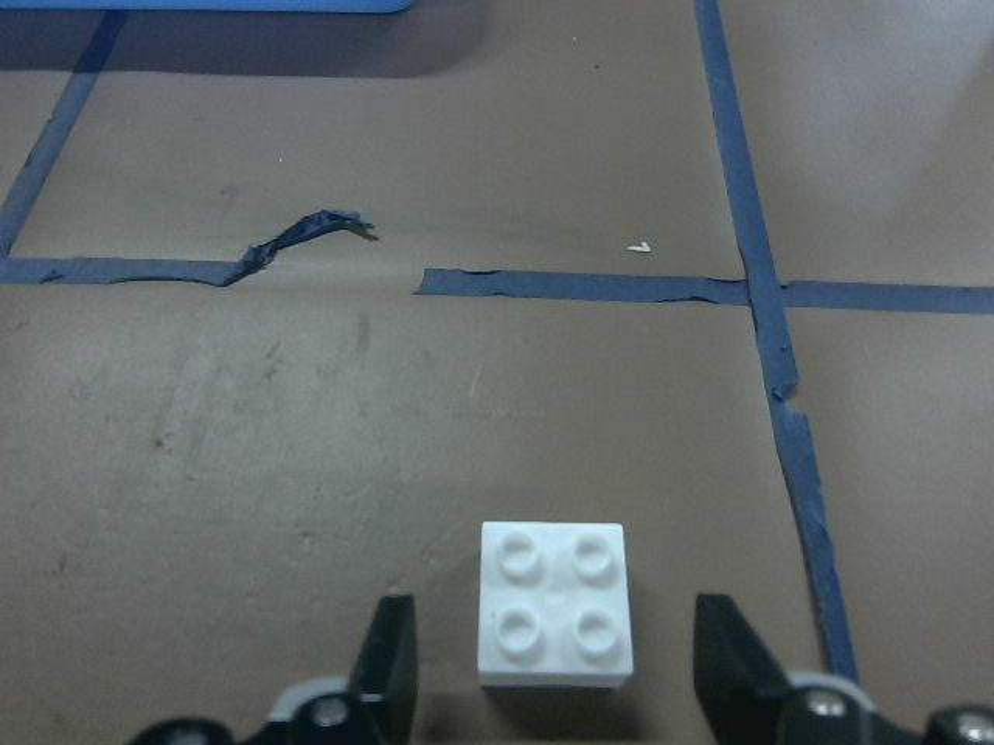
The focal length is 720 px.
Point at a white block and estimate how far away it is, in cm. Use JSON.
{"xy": [553, 578], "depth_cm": 15.5}
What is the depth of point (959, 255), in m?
0.230
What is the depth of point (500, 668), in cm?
14.5
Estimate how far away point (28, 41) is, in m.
0.281
